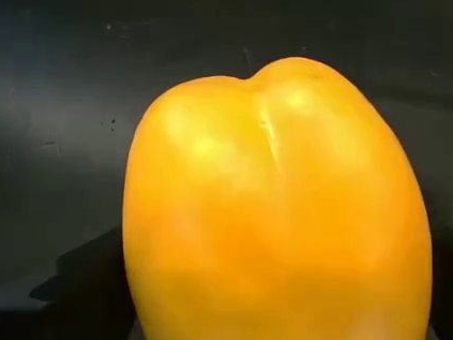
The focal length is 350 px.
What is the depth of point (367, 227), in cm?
7.3
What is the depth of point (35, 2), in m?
0.16
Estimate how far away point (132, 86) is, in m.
0.15
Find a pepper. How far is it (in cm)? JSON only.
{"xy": [276, 231], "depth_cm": 7.2}
